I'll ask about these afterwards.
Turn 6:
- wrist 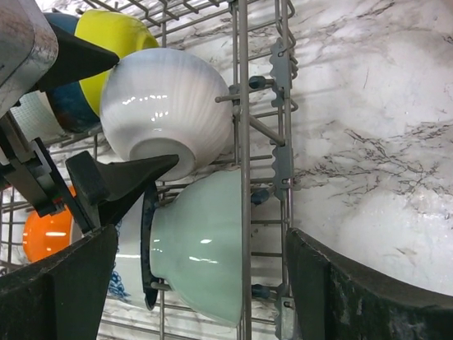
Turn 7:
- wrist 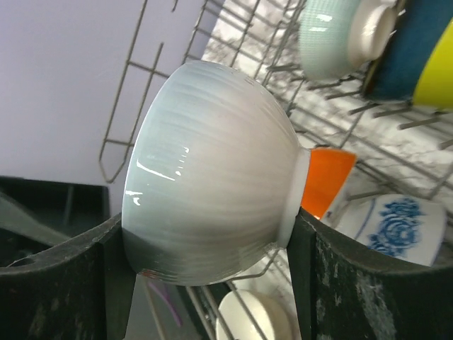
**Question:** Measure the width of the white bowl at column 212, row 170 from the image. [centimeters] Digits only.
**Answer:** 7.1

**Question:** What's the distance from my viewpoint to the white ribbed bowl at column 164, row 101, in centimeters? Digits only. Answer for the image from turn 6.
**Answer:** 23.7

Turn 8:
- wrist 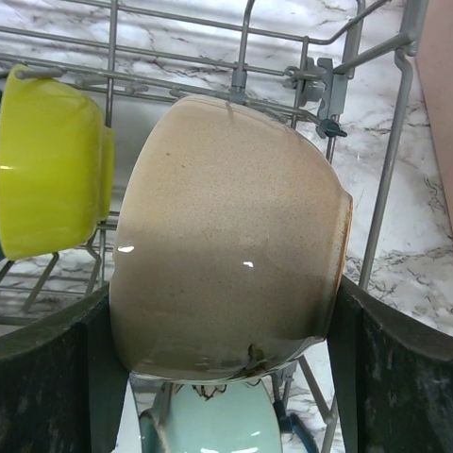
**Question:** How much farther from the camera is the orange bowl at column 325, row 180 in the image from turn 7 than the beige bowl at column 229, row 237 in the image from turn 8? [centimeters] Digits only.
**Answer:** 14.2

